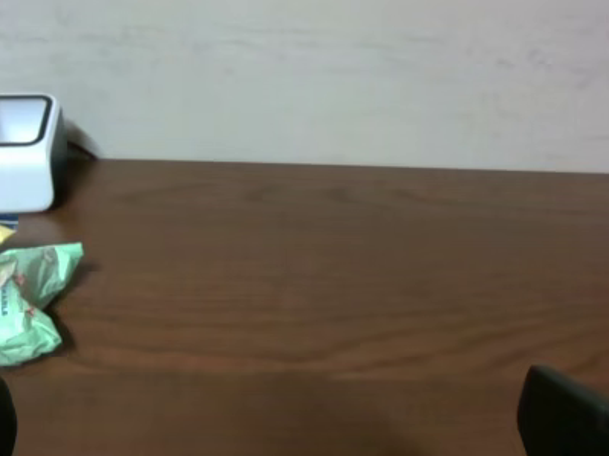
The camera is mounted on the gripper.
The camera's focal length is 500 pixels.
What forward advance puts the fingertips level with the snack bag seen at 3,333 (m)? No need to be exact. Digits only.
0.18
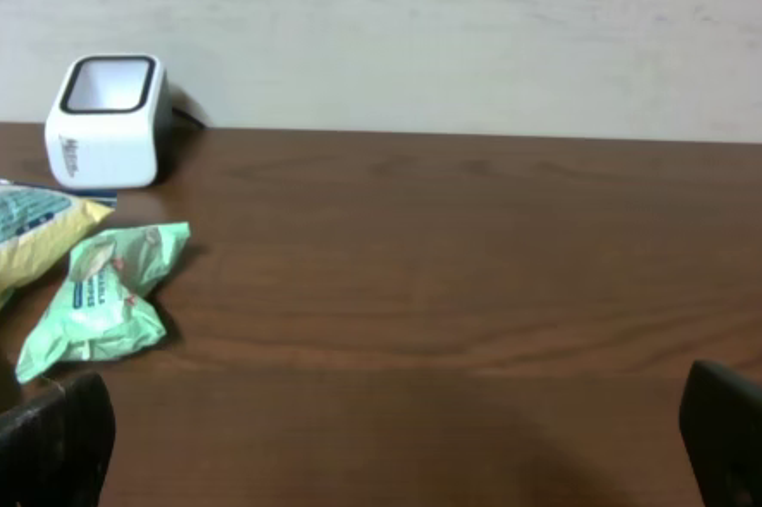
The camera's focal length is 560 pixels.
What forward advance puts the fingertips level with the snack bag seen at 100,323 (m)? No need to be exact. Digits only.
0.18
